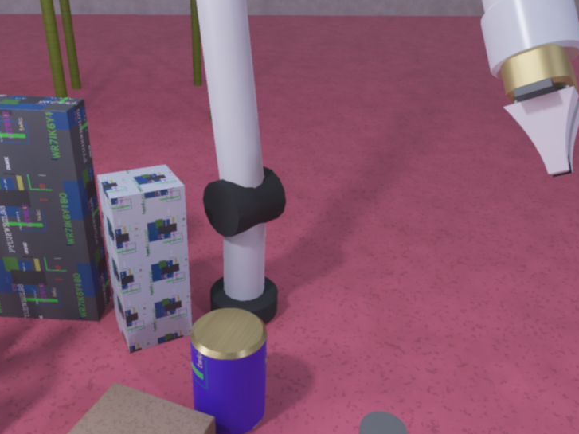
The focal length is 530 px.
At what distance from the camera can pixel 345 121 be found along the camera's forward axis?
1478mm

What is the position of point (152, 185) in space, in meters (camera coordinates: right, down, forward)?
(-0.146, -0.034, 0.566)

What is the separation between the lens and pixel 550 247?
90.2 cm

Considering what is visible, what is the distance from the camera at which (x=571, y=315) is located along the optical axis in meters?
0.736

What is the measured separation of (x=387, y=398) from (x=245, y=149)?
1.039 feet

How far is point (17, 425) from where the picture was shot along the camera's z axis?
1.744 ft

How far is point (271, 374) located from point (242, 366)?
132 mm

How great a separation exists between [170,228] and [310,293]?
0.829 feet

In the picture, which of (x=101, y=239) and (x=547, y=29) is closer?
(x=547, y=29)

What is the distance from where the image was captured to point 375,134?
1.391 meters

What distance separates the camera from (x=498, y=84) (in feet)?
6.423

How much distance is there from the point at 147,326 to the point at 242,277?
126mm

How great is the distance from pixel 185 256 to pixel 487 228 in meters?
0.581

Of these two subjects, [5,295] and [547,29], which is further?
[5,295]

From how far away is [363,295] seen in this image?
755 mm

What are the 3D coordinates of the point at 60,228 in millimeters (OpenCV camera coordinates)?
(-267, 13, 616)

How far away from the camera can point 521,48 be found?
1.156 feet

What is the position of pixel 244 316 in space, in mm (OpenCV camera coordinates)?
(-44, 99, 528)

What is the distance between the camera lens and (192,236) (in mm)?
883

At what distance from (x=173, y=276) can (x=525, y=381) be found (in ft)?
1.395
